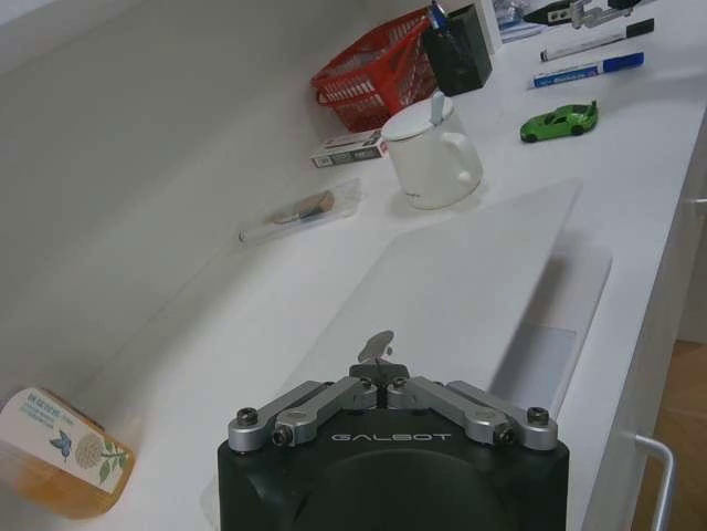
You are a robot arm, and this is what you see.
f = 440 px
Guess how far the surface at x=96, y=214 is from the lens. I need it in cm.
58.5 cm
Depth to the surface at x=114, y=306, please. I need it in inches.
23.8 in
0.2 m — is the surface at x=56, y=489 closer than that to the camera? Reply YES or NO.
NO
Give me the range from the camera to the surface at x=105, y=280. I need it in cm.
59.7 cm
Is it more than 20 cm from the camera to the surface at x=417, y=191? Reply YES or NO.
YES
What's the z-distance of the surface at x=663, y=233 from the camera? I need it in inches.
12.9 in
